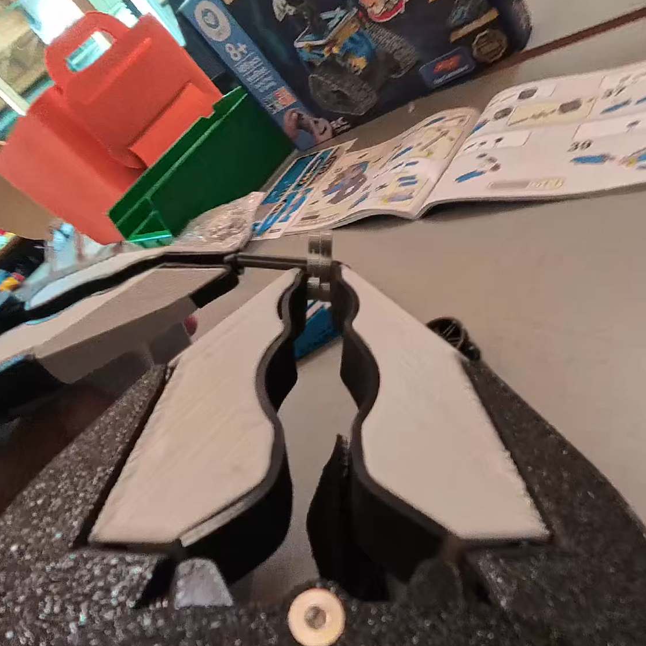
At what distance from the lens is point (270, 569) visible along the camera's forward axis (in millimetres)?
229

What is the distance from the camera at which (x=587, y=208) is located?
0.260 metres

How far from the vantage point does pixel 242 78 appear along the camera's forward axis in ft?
1.955

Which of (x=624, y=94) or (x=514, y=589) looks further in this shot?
(x=624, y=94)

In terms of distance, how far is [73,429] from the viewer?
17.5cm

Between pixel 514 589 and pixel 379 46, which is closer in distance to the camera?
pixel 514 589

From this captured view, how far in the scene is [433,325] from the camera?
24.7cm

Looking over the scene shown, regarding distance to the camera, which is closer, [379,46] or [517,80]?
[517,80]

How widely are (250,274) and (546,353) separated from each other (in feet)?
1.115

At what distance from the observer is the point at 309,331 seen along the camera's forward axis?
0.321m

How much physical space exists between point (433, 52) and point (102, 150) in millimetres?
552

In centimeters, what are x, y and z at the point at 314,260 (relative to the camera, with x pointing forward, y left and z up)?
(14.4, 0.3, 1.9)

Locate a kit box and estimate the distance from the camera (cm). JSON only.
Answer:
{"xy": [356, 6], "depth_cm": 46.4}

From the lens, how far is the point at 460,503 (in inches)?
2.67

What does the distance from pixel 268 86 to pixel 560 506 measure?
62.5 cm

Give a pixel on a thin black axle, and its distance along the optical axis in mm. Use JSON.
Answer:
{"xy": [269, 261], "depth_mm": 151}

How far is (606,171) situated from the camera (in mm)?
265

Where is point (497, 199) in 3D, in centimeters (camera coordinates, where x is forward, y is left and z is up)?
(30.3, -11.3, 8.0)

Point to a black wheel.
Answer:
(452, 331)

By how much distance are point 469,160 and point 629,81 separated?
10.7 cm
